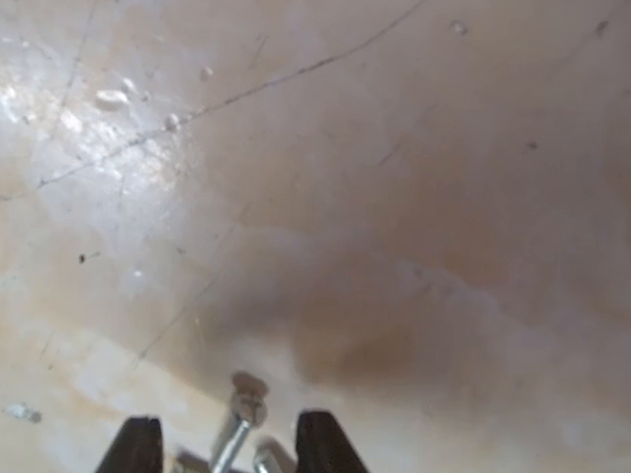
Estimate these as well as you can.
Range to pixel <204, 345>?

I'd say 4.3 in.

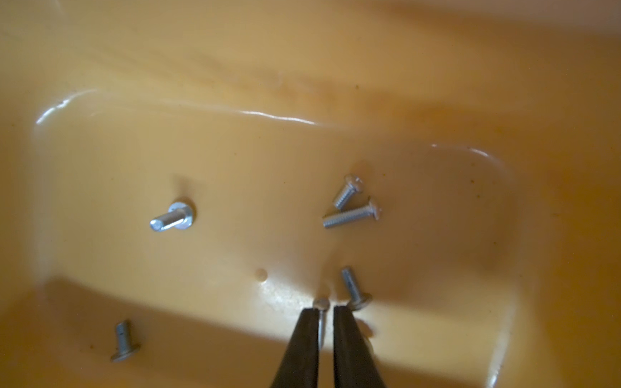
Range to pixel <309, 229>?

I'd say 4.1 in.

